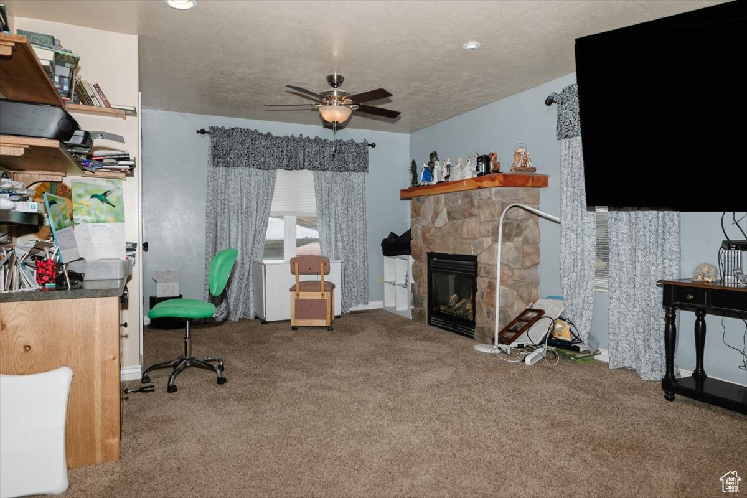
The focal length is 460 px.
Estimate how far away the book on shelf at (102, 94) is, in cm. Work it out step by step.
Opposite edges: (94, 83), (108, 107)
Physical size ≈ 18.3 cm
Apparent size = sqrt((108 - 94)^2 + (107 - 83)^2) = 28 px
Distance = focal length * physical size / apparent size = 460 * 18.3 / 28 = 300.6 cm
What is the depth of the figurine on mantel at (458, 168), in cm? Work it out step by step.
Opposite edges: (458, 157), (458, 180)
Physical size ≈ 23.5 cm
Apparent size = 180 - 157 = 23 px
Distance = focal length * physical size / apparent size = 460 * 23.5 / 23 = 470.0 cm
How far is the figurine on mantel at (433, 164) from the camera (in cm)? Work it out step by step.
Opposite edges: (433, 150), (434, 182)
Physical size ≈ 37.0 cm
Apparent size = sqrt((434 - 433)^2 + (182 - 150)^2) = 32 px
Distance = focal length * physical size / apparent size = 460 * 37.0 / 32 = 531.9 cm
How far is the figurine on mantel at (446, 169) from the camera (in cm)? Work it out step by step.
Opposite edges: (447, 158), (445, 181)
Physical size ≈ 26.3 cm
Apparent size = sqrt((447 - 445)^2 + (181 - 158)^2) = 23 px
Distance = focal length * physical size / apparent size = 460 * 26.3 / 23 = 526.0 cm
